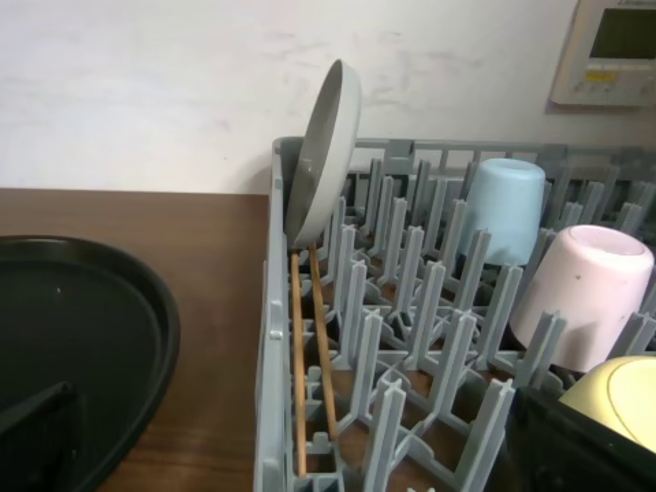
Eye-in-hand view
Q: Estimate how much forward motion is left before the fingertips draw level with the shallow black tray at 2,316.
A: 0.240m
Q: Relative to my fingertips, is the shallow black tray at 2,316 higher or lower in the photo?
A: Higher
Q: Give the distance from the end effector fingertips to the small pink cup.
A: 0.268m
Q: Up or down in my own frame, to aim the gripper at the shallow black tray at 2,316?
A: Down
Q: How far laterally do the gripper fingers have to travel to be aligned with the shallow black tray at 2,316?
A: Left: 0.249m
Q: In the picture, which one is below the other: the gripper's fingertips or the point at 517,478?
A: The point at 517,478
